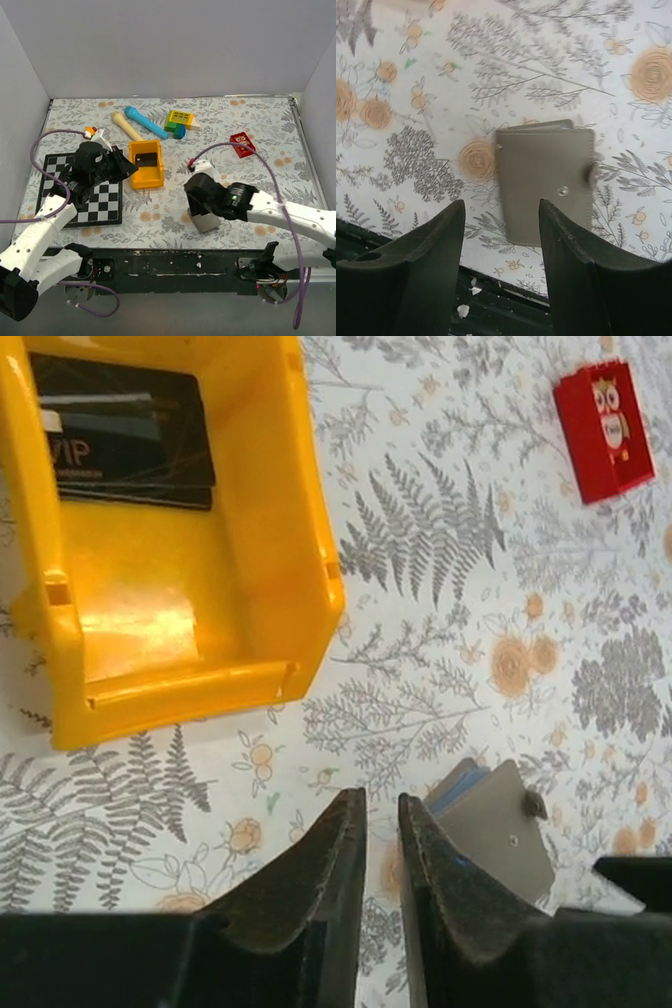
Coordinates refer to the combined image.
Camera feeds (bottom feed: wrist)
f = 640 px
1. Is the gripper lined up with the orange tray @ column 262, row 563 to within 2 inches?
No
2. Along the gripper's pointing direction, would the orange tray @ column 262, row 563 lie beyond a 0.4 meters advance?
No
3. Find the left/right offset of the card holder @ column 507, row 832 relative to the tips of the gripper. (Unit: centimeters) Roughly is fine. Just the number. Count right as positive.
8
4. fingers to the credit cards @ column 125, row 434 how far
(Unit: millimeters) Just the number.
246
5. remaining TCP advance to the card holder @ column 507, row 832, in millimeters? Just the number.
143
